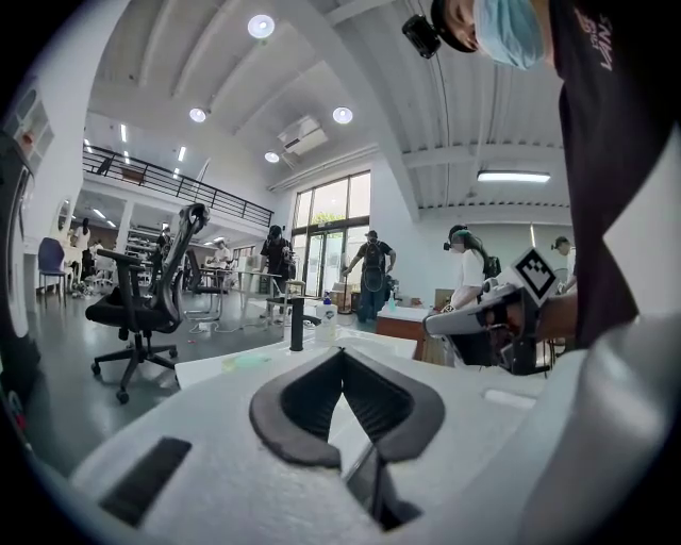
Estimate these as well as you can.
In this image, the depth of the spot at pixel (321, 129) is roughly 13.2 ft.
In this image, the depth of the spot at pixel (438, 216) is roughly 11.2 ft.
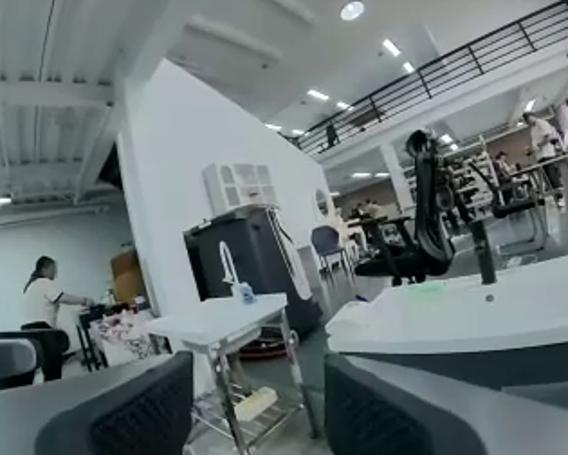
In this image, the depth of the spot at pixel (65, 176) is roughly 10.2 ft.
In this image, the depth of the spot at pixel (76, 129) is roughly 8.2 ft.
